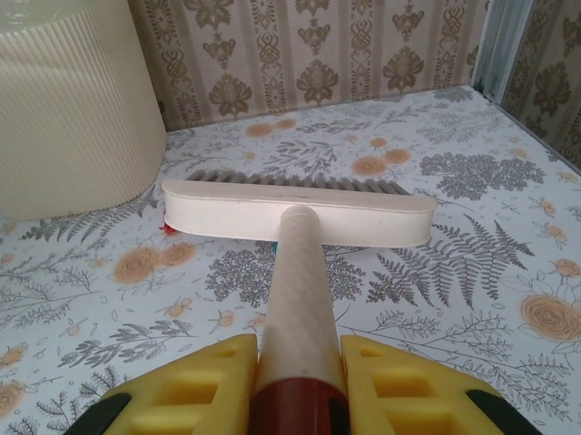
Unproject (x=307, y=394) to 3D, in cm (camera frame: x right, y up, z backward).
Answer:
(0.3, -3.7, -7.2)

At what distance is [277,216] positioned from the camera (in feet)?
0.614

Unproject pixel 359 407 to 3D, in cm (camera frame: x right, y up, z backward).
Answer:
(1.2, -3.5, -6.4)

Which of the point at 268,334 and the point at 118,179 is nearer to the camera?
the point at 268,334

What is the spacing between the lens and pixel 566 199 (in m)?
0.357

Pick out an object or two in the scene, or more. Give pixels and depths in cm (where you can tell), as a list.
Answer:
- cream bin (73, 110): 33.7 cm
- red scrap (169, 229)

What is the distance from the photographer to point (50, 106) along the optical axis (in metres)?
0.325

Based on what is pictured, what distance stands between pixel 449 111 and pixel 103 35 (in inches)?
17.51

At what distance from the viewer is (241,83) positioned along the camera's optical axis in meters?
0.559

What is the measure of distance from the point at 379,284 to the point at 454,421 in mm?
252

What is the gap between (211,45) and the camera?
0.516 m

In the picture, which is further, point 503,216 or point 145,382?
point 503,216

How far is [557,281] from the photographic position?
0.953ft

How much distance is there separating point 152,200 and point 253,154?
14.3 cm

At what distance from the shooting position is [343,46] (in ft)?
1.771

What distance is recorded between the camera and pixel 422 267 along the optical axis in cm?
31.6

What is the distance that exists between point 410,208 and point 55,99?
0.330m

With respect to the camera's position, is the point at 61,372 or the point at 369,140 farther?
the point at 369,140
